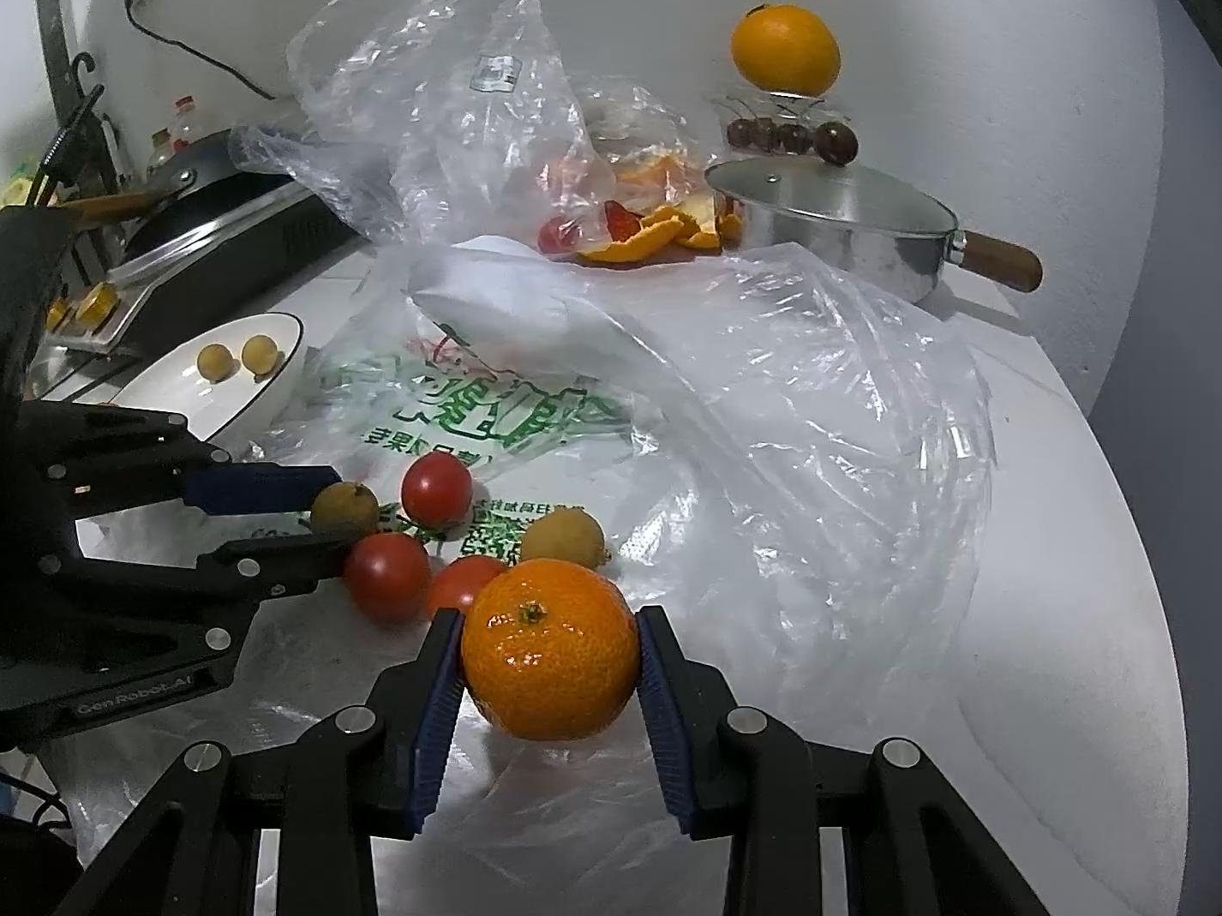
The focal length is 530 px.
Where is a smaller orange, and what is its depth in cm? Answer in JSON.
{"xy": [548, 638], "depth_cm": 9.7}
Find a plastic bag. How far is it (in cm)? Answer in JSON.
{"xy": [449, 132], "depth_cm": 29.6}
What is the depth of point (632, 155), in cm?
35.4
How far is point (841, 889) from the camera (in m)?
0.085
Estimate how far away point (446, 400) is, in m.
0.246
